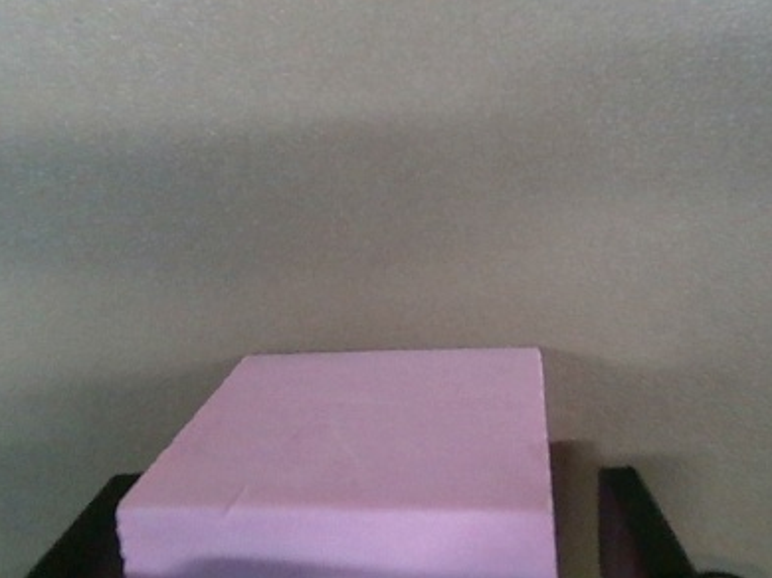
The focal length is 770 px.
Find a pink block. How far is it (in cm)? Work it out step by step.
Pixel: (343, 517)
Edge pixels: (119, 521), (550, 511)
Size in the image = sqrt((550 - 119)^2 + (521 - 511)^2) = 431 px
Physical size: about 6.1 cm
Distance = focal length * physical size / size in the image = 770 * 6.1 / 431 = 10.9 cm
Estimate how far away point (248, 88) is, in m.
0.151
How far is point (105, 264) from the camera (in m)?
0.161
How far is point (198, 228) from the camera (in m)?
0.158
